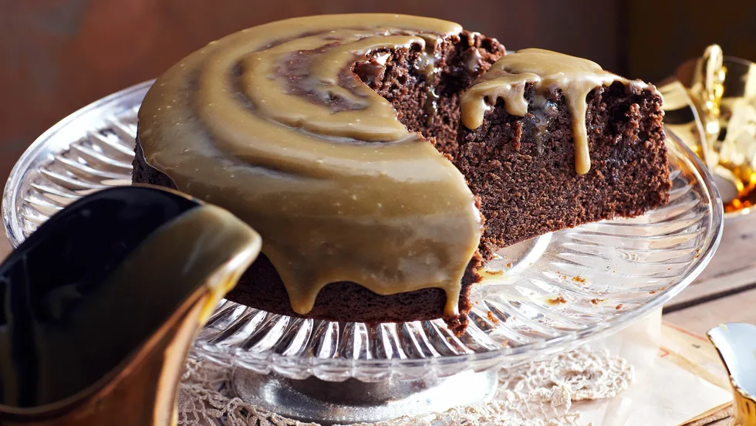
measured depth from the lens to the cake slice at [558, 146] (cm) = 60.5
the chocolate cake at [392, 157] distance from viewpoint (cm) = 49.6
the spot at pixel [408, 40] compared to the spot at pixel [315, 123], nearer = spot at pixel [315, 123]
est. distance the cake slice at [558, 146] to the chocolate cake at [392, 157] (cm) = 13.7
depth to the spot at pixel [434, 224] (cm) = 48.2
